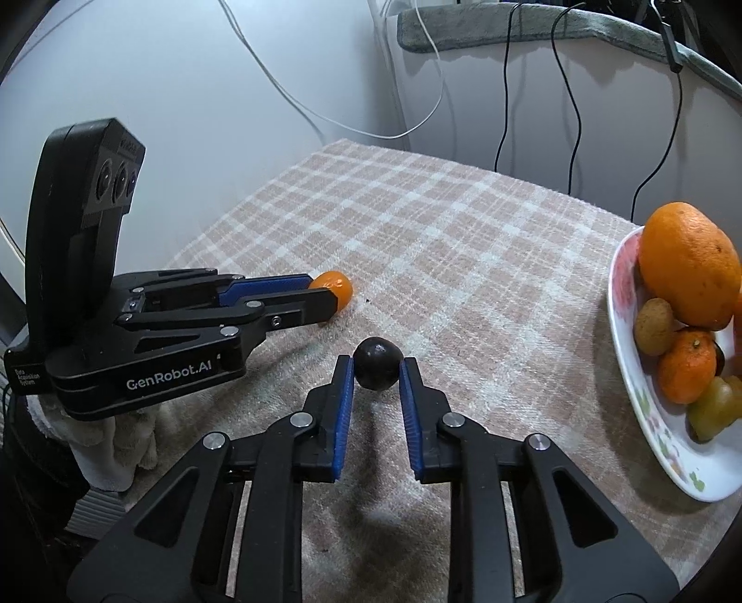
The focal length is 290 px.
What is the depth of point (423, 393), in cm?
9.3
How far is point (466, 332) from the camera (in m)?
0.15
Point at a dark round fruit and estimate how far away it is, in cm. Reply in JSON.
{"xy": [377, 369], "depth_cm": 12.1}
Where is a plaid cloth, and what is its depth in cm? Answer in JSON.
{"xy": [441, 241], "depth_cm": 19.6}
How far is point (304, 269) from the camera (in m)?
0.21
